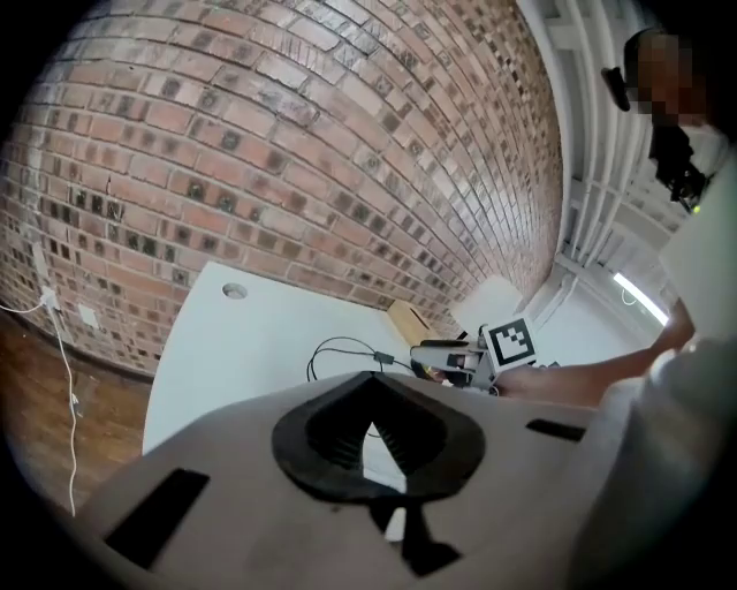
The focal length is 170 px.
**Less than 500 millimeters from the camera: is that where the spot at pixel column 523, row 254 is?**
Nope

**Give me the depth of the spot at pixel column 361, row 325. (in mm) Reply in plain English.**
Along the camera's viewing axis, the spot at pixel column 361, row 325 is 561 millimeters out.

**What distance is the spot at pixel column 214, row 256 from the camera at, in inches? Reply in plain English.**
The estimated depth of the spot at pixel column 214, row 256 from the camera is 14.1 inches.

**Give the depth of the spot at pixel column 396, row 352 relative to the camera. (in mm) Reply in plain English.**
The spot at pixel column 396, row 352 is at a depth of 549 millimeters.

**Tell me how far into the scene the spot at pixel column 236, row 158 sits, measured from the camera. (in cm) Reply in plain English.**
Along the camera's viewing axis, the spot at pixel column 236, row 158 is 26.3 centimeters out.

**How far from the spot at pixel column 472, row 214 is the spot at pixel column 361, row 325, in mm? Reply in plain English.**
The 3D distance between the spot at pixel column 361, row 325 and the spot at pixel column 472, row 214 comes to 647 millimeters.

